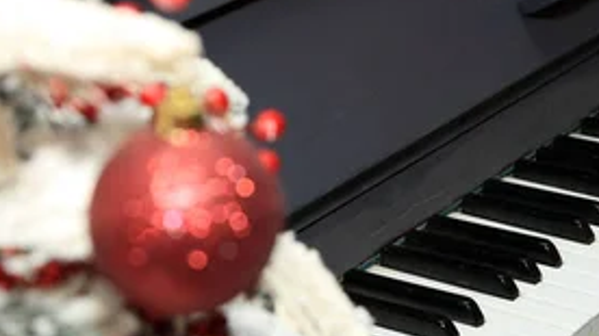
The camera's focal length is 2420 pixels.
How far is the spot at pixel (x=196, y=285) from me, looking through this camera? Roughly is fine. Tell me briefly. Around 0.8 m.
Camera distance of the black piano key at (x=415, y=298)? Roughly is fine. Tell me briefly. Approximately 1.4 m.
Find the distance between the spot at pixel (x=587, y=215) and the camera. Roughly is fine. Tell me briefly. I'd estimate 1.5 m.
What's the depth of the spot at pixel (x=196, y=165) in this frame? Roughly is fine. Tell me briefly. 0.8 m, roughly.
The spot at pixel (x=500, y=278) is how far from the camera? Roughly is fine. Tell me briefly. The depth is 1.4 m.
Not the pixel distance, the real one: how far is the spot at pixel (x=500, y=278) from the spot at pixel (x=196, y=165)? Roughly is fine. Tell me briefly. Roughly 0.6 m.
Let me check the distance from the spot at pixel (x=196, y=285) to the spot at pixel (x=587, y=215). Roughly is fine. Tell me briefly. I get 0.7 m.
